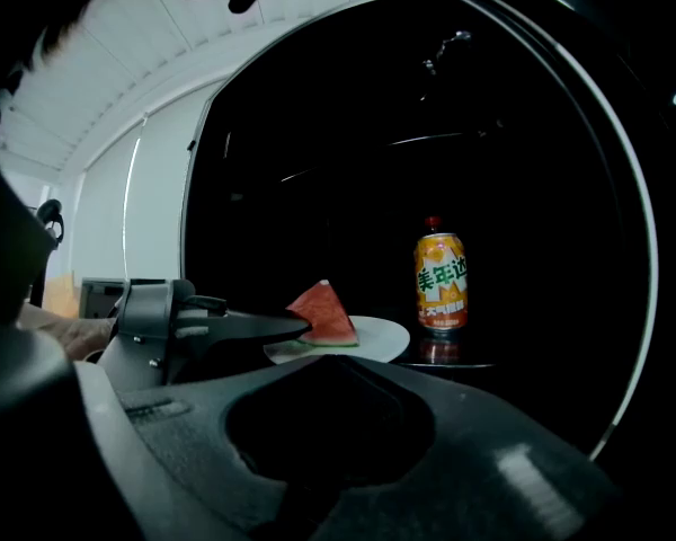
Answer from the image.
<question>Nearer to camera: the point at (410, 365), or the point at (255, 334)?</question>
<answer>The point at (255, 334)</answer>
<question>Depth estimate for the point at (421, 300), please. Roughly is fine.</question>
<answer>Around 0.19 m</answer>
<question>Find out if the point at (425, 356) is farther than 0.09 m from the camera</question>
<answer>Yes</answer>
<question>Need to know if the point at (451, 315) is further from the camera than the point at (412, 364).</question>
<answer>Yes</answer>
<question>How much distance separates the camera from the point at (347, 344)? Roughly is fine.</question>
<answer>Around 0.15 m</answer>
